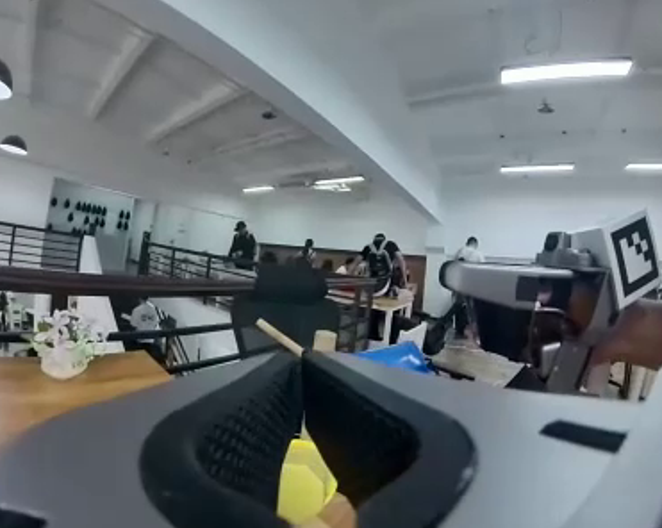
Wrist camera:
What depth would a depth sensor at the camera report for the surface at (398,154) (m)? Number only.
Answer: 3.11
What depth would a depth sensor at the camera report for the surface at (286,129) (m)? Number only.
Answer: 4.20
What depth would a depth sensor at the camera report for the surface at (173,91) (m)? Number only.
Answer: 3.33
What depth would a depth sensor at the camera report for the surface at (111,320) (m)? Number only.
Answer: 2.89
